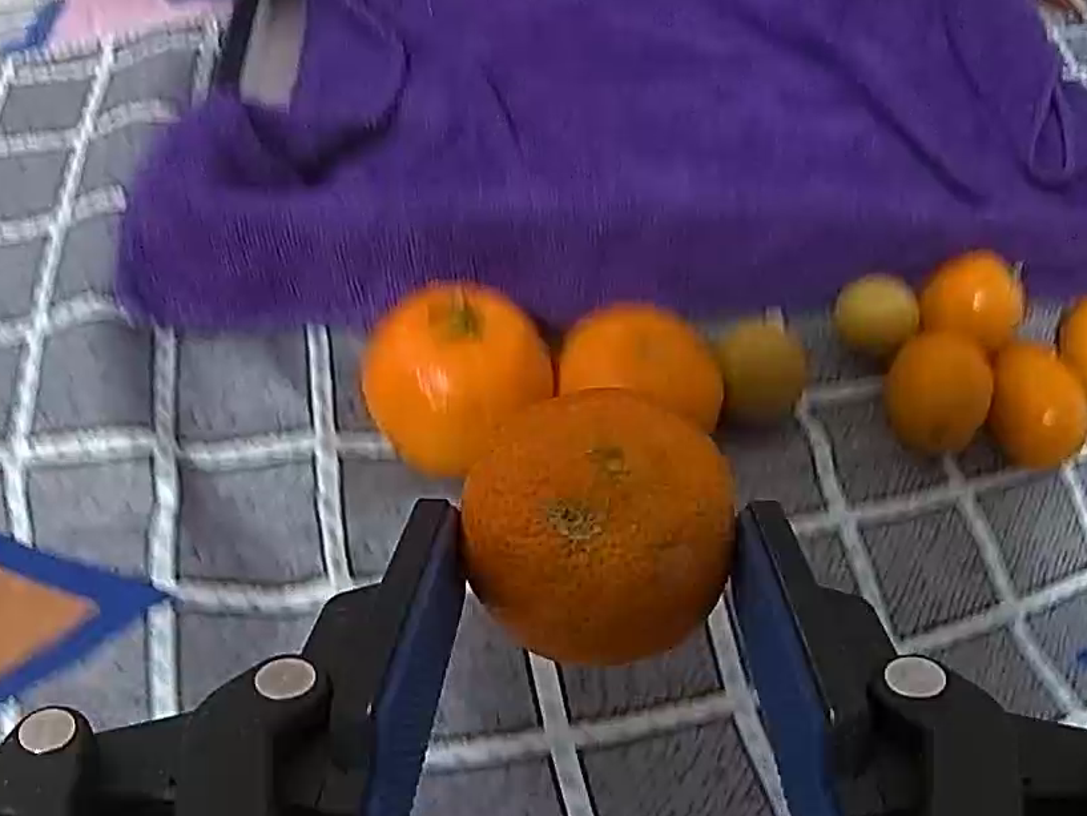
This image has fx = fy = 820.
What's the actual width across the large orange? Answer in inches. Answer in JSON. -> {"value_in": 1.4}
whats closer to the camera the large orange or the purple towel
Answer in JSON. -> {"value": "large orange"}
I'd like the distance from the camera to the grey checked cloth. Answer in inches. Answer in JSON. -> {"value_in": 8.3}
